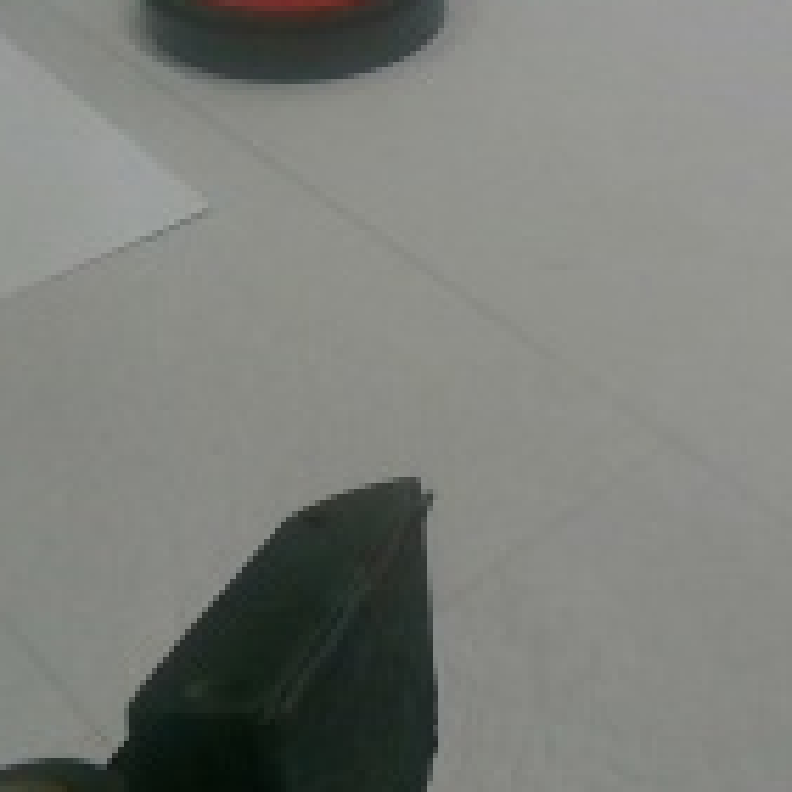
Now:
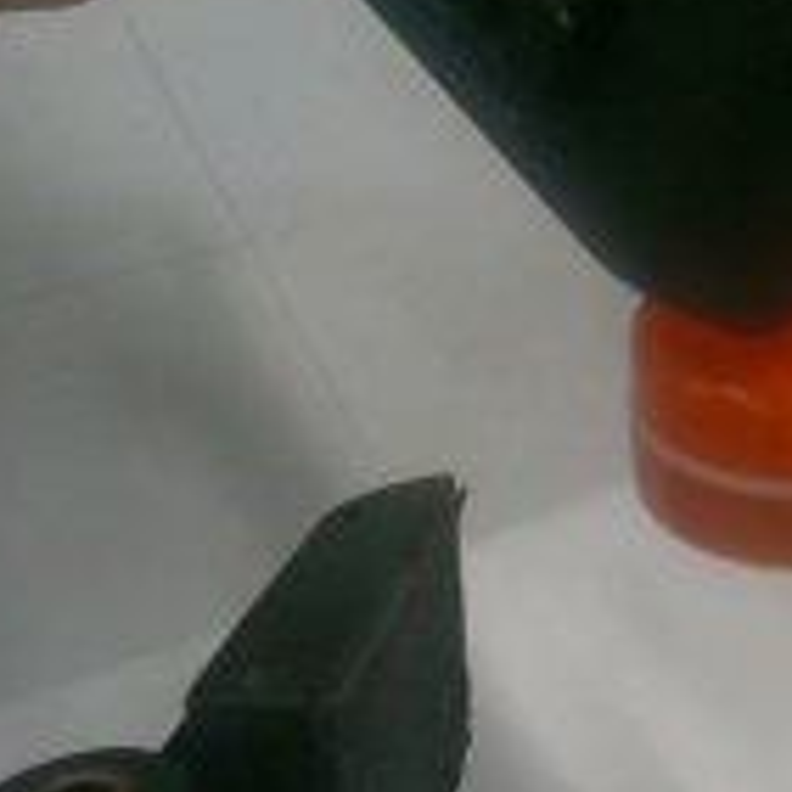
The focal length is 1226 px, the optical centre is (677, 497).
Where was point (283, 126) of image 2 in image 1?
out of view
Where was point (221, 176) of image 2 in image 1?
out of view
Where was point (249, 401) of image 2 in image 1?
out of view
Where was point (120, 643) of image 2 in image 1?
out of view
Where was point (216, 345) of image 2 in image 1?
out of view
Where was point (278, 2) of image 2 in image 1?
out of view
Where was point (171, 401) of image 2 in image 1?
out of view
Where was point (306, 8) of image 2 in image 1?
out of view
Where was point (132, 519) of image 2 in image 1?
out of view
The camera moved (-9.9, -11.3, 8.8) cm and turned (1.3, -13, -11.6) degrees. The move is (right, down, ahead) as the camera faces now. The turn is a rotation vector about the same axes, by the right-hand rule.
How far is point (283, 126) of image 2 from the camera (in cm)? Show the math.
Match in image 1: out of view, so can't triangulate
Estimated depth ≈ 27.1 cm
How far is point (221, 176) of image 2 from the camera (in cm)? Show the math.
Match in image 1: out of view, so can't triangulate
Estimated depth ≈ 25.7 cm
